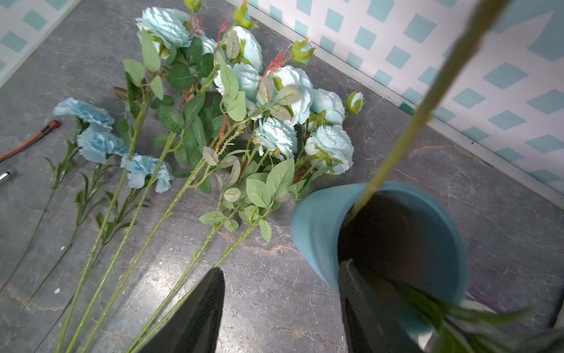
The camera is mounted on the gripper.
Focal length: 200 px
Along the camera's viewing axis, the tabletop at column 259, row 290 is 30.3 cm out.
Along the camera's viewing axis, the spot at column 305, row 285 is 30.3 cm out.
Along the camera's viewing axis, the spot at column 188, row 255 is 31.5 cm out.
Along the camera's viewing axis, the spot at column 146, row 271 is 31.2 cm out.
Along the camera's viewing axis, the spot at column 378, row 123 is 34.1 cm out.
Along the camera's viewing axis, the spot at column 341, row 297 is 9.3 cm out.
